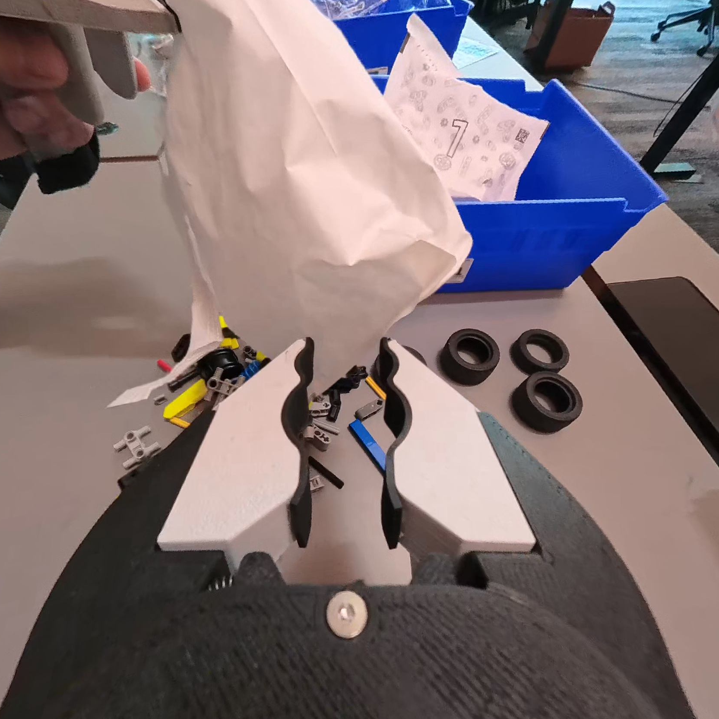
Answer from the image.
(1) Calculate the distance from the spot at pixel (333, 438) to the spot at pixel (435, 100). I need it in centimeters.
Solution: 35.4cm
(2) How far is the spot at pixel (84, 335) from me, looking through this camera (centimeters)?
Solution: 28.6cm
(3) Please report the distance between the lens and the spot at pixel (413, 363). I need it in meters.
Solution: 0.114m
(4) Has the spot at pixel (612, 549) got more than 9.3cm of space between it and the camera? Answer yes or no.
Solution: no
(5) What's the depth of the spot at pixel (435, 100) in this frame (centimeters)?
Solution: 36.7cm
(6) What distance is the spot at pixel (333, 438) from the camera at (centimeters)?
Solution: 25.5cm
